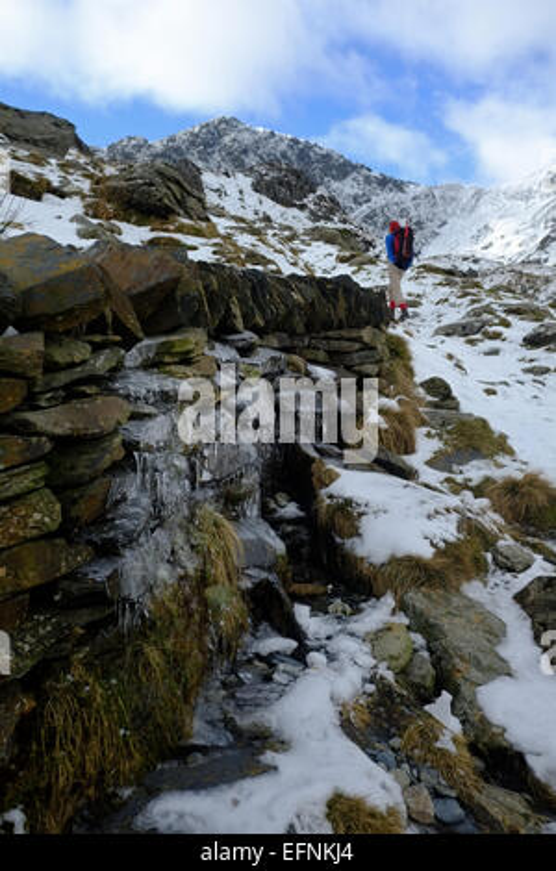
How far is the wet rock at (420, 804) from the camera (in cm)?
292.6
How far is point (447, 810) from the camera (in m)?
2.97
